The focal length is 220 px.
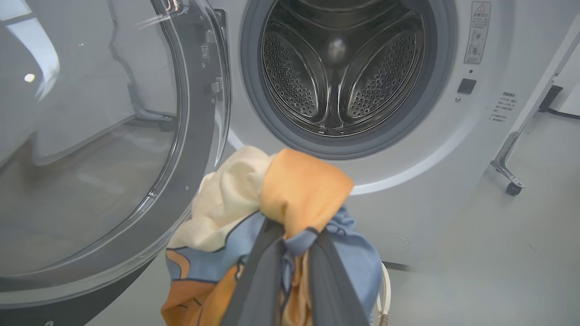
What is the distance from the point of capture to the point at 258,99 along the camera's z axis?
0.369 metres

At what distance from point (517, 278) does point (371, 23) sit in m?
0.695

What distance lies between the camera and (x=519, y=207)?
2.532ft

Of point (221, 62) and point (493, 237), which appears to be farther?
point (493, 237)

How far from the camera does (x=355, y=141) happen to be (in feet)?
1.226

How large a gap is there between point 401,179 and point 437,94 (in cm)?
14.4

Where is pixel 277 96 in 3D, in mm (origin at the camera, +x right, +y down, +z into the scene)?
(-23, -99, 379)

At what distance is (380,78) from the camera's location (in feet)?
1.142

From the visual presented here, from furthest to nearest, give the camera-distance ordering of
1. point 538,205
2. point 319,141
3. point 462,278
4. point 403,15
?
point 538,205, point 462,278, point 319,141, point 403,15

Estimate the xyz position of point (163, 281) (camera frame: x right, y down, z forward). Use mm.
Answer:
(-253, 252, 436)

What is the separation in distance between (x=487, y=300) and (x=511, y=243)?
260mm

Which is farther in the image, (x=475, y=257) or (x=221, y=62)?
(x=475, y=257)

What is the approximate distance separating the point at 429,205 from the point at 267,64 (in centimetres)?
37.3

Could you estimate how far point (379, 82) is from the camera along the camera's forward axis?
1.153 feet

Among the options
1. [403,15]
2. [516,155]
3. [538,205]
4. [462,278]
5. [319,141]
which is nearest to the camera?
[403,15]

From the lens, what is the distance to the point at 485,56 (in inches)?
11.37

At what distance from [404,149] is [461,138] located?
7.9 cm

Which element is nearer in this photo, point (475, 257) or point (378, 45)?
point (378, 45)

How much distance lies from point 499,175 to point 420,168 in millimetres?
887

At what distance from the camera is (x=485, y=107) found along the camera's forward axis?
0.309 metres

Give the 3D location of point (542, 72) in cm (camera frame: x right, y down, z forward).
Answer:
(32.6, -10.7, 27.6)

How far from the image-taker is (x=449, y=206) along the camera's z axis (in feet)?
1.313

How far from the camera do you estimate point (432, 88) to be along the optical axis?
0.318 m
